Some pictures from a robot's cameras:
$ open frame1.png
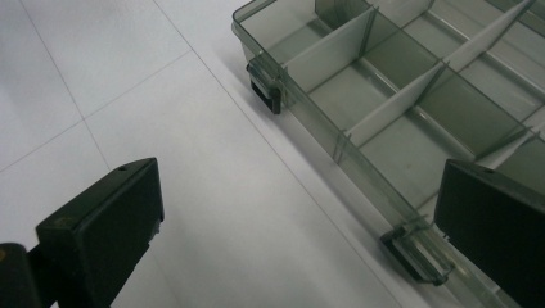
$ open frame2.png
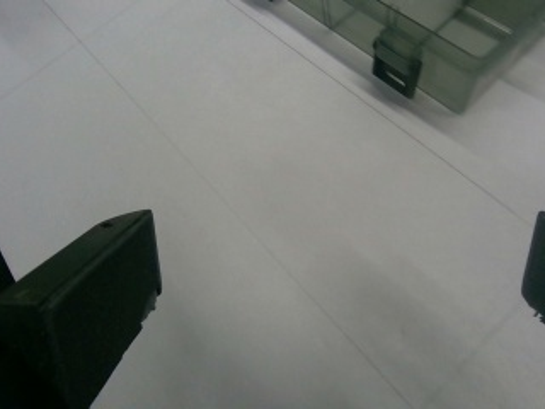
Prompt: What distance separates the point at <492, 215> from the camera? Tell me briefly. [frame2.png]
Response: 16.0 cm.

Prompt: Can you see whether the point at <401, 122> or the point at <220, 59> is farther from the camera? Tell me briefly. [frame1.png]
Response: Looks like the point at <220, 59>.

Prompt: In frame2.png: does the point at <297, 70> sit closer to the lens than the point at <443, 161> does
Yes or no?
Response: no

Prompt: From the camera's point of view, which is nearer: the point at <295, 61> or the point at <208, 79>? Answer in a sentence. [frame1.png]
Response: Pretty sure it's the point at <295, 61>.

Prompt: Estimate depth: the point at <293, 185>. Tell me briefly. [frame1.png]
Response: 16.5 cm.

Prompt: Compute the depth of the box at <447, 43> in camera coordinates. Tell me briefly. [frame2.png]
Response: 15.1 cm.

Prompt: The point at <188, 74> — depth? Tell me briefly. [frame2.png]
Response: 23.6 cm.

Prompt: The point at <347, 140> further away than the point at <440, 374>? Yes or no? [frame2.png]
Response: yes

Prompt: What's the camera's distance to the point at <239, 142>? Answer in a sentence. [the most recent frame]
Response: The depth is 20.8 cm.

